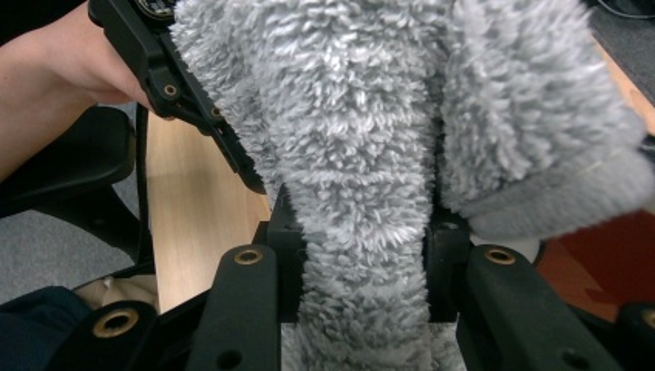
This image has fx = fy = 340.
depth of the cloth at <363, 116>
about 6.7 cm
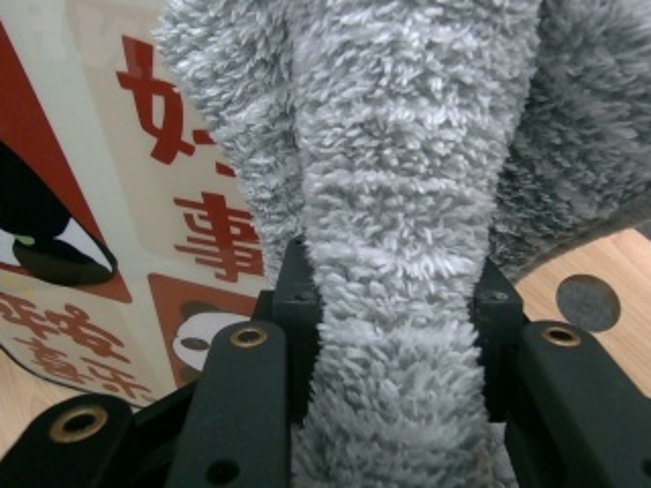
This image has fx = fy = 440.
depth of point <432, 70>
about 6.8 cm
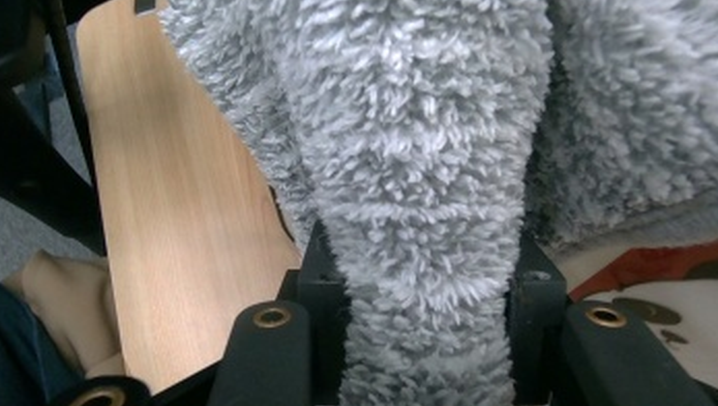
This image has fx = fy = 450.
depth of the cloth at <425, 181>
about 6.9 cm
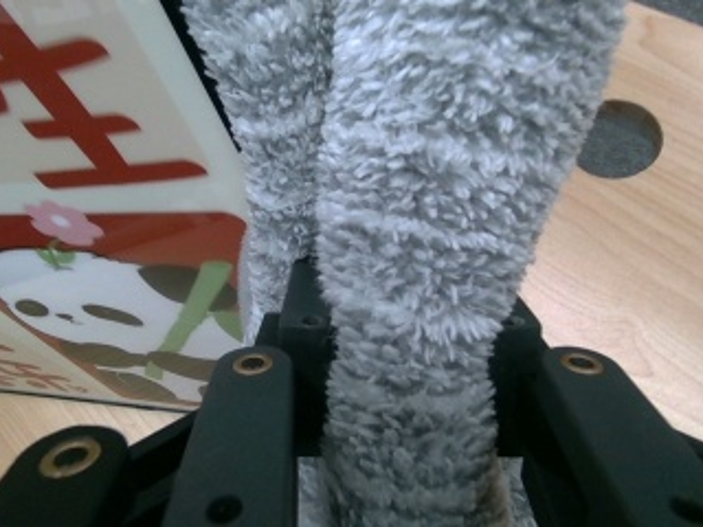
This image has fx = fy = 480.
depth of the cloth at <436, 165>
about 6.8 cm
